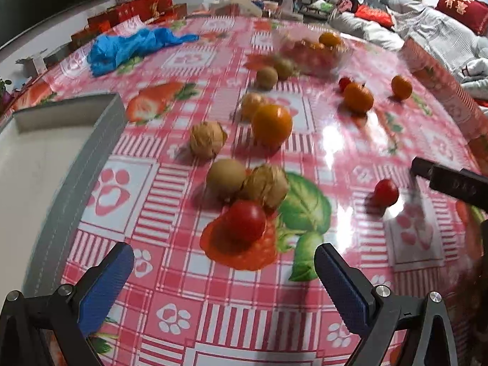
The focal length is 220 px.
Input: Sweeping your eyes right to left across the picture, which one do you see second, the crumpled blue glove or the cherry tomato at (246, 222)?
Output: the crumpled blue glove
Input: Is the crumpled blue glove's pixel x-coordinate less than half the image width?
Output: yes
Input: Towing the smooth tan longan and the crumpled blue glove away from the lens together, is the smooth tan longan the trailing one?
Output: yes
